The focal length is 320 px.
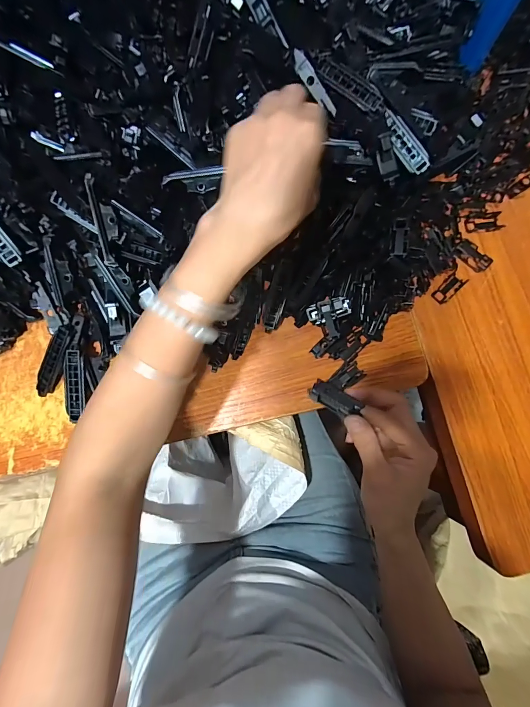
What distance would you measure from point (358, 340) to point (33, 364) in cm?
35.7

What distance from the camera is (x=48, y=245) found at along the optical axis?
30.8 centimetres

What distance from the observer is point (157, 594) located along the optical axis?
0.389 m

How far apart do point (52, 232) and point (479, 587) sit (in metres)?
0.943

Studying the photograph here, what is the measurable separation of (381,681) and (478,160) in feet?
1.757

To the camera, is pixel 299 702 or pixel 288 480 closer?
pixel 299 702

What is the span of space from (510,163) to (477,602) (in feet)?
2.637

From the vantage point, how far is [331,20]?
299 mm

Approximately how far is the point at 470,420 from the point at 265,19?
1.451ft

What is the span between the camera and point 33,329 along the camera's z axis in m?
0.362

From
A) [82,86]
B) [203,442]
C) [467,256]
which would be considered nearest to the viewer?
[82,86]

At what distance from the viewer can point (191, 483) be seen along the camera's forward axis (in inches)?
18.78

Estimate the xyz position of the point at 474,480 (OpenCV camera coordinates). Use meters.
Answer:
(0.217, 0.131, 0.335)

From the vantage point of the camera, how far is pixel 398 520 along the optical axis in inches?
10.06

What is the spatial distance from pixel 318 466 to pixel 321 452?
0.019 meters

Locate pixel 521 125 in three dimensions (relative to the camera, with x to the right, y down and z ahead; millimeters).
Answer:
(310, -275, 390)

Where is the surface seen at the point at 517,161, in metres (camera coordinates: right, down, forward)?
(0.295, -0.225, 0.378)

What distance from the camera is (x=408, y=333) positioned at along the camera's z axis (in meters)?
0.358

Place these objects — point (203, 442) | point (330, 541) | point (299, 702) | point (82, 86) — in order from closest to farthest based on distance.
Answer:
point (299, 702), point (82, 86), point (330, 541), point (203, 442)

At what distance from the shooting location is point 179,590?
38.2cm

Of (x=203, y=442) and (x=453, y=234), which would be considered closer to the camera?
(x=453, y=234)

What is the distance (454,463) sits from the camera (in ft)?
1.138
